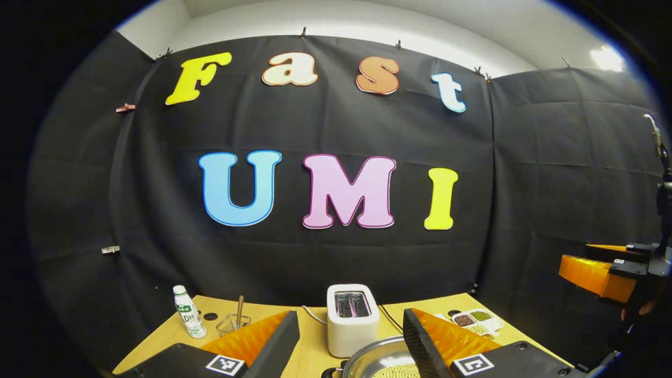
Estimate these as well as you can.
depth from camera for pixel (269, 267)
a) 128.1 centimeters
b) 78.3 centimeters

b) 78.3 centimeters

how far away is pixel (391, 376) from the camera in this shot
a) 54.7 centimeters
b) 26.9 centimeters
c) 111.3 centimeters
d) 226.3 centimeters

b) 26.9 centimeters

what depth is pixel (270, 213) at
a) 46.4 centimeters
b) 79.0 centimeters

b) 79.0 centimeters

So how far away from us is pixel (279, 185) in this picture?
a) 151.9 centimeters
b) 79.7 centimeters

b) 79.7 centimeters

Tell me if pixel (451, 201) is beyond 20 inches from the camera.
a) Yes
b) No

a) Yes

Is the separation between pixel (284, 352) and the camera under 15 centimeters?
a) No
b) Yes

b) Yes

